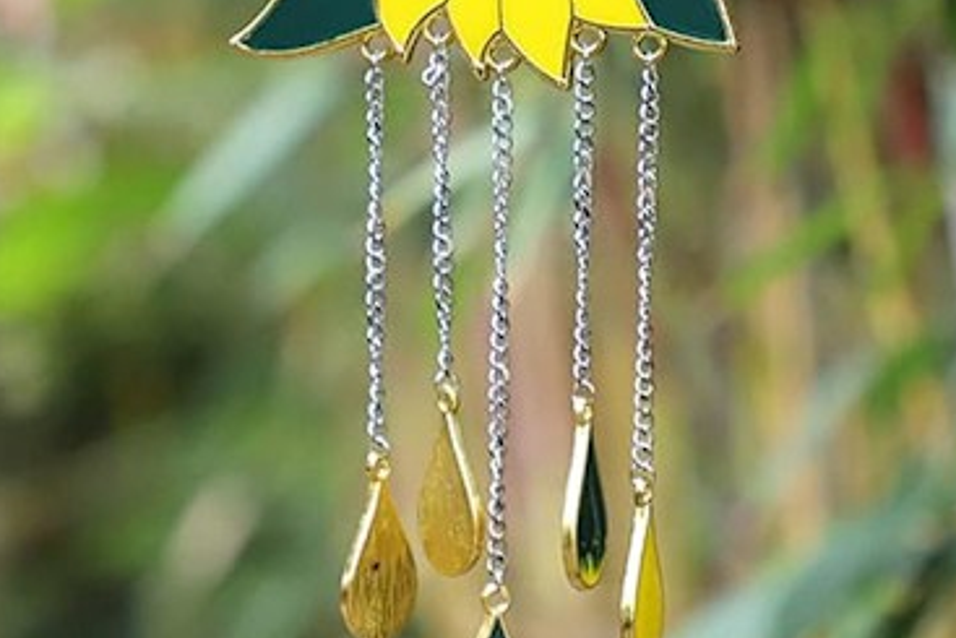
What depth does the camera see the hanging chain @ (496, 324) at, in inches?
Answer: 27.7in
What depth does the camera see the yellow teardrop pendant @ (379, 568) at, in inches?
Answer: 27.2in
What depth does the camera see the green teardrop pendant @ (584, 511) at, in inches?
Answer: 27.4in
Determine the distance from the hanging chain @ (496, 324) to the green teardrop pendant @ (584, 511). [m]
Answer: 0.045m
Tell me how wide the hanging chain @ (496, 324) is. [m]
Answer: 0.005m
